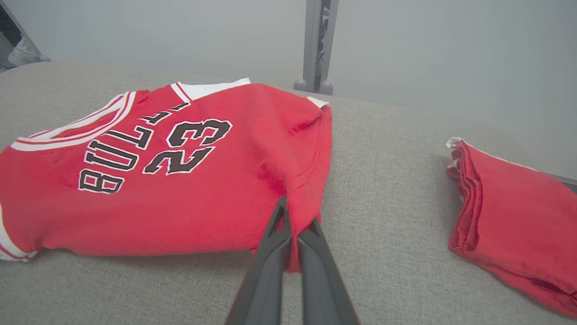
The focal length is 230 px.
How far is point (x=499, y=106) from me, looking through this camera in centimetres? Tell me briefly.
The distance between the lens and point (x=499, y=106) is 59.0 cm.

Are the camera and point (x=179, y=66) more than 200 cm apart?
no

Which is more close to camera, point (x=91, y=54) or point (x=496, y=160)? Use a full sentence.
Between point (x=91, y=54) and point (x=496, y=160), the one closer to the camera is point (x=496, y=160).

How far off is point (x=38, y=276) from whoever took this picture in centimetres? Tell me briefly.
By my estimate, point (x=38, y=276) is 18.4 cm from the camera.

Is distance camera to point (x=219, y=229) smaller than 8.3 cm?
no

dist point (x=38, y=276) to point (x=144, y=73) in centimetres? Tell me briefly.
The distance from point (x=38, y=276) to point (x=144, y=73) is 37.7 cm.

How far is point (x=496, y=160) away from point (x=219, y=229) in centimetres? Tell me briefly.
The estimated distance from point (x=219, y=229) to point (x=496, y=160) is 29.5 cm.

What is the depth value of point (x=144, y=73) in centimetres? Tell me briefly.
From the lens, point (x=144, y=73) is about 44.3 cm away.

